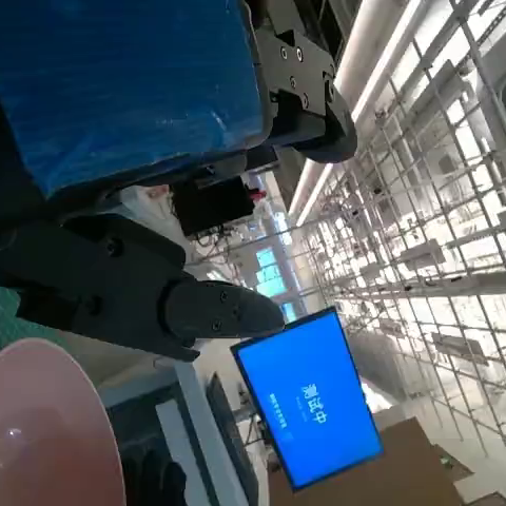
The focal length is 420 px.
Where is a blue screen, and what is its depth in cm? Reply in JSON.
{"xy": [306, 412], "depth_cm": 123.4}
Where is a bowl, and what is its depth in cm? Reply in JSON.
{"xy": [37, 427], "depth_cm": 33.8}
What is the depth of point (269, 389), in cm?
121.4
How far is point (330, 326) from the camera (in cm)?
124.3
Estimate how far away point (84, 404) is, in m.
0.36
